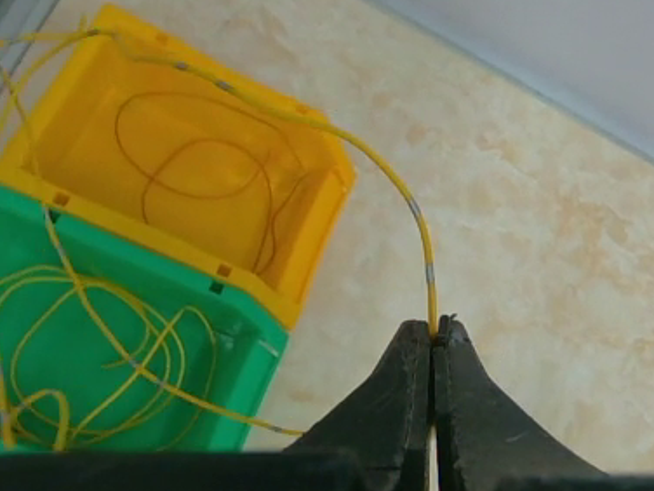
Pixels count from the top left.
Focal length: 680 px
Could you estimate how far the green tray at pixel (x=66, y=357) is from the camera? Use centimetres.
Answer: 39.4 cm
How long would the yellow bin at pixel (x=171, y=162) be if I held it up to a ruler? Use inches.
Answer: 7.1 in
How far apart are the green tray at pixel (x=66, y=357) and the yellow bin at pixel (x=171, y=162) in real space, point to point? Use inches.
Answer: 5.4 in
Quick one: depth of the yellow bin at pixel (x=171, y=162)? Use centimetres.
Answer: 44.8 cm
